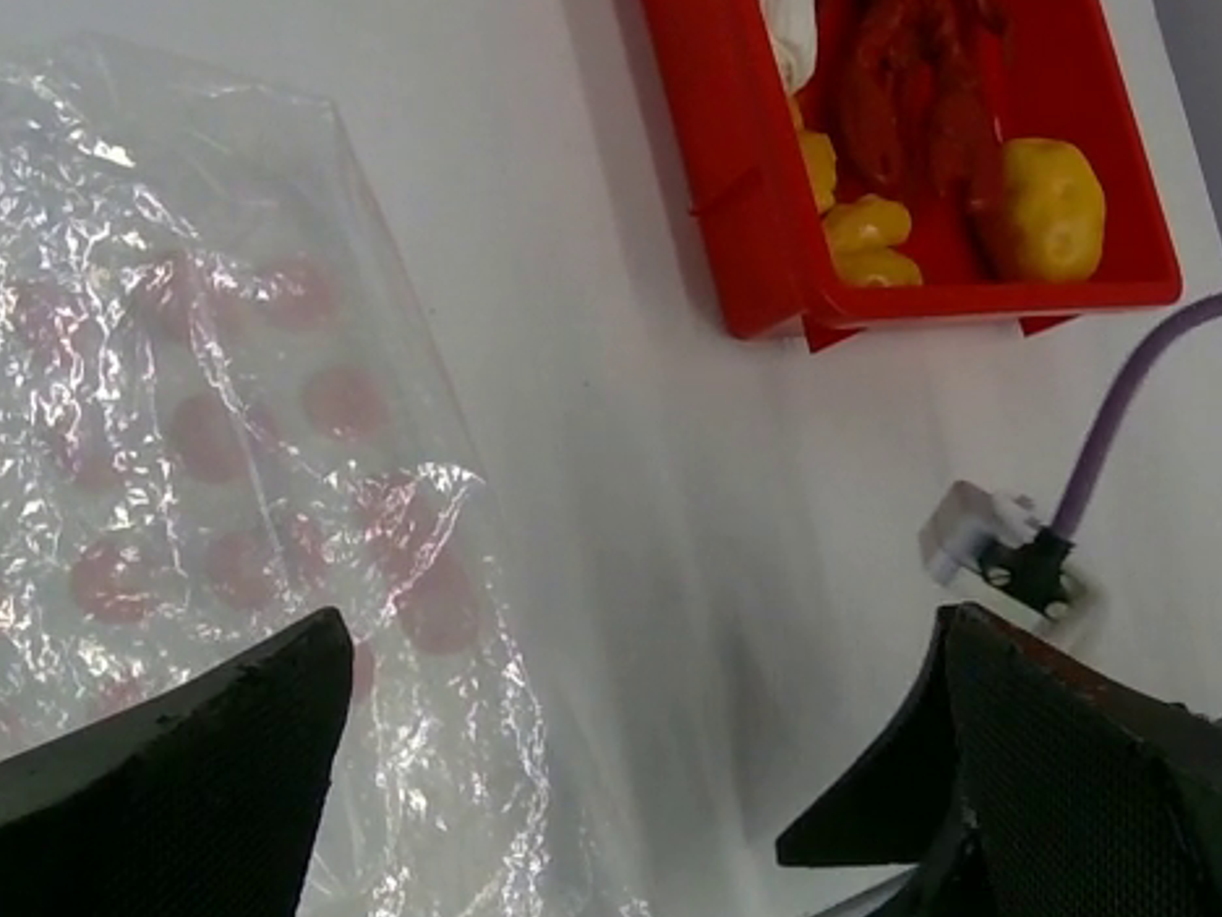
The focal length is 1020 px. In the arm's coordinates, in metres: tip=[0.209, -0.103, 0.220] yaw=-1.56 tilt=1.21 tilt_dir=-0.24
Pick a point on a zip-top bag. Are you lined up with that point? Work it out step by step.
Zip-top bag: at (126, 390)
Where the gripper would land if lowered straight down: (287, 681)
Gap right in the image ≈ -0.056 m
Gap up in the image ≈ 0.086 m
Image right, in the arm's axes = (cos(yaw), sin(yaw)) = (cos(-1.56), sin(-1.56)) = (0.011, -1.000)
Image up, in the arm's axes = (-sin(yaw), cos(yaw)) = (1.000, 0.011)
Move = gap right * image right + gap up * image up = -0.056 * (0.011, -1.000) + 0.086 * (1.000, 0.011) = (0.085, 0.057) m
Goal = tip + move = (0.209, -0.103) + (0.085, 0.057) = (0.294, -0.046) m
Length of the move = sqrt(0.085^2 + 0.057^2) = 0.102 m
Lined up (within 0.02 m)? 0.102 >= 0.02, so no
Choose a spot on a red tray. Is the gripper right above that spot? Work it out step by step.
Red tray: at (727, 155)
Where the gripper would land if lowered straight down: (287, 681)
Gap right in the image ≈ 0.160 m
Gap up in the image ≈ 0.226 m
Image right, in the arm's axes = (cos(yaw), sin(yaw)) = (cos(-1.56), sin(-1.56)) = (0.011, -1.000)
Image up, in the arm's axes = (-sin(yaw), cos(yaw)) = (1.000, 0.011)
Move = gap right * image right + gap up * image up = 0.160 * (0.011, -1.000) + 0.226 * (1.000, 0.011) = (0.228, -0.158) m
Goal = tip + move = (0.209, -0.103) + (0.228, -0.158) = (0.437, -0.261) m
Length of the move = sqrt(0.228^2 + (-0.158)^2) = 0.277 m
Lined up (within 0.02 m)? 0.277 >= 0.02, so no
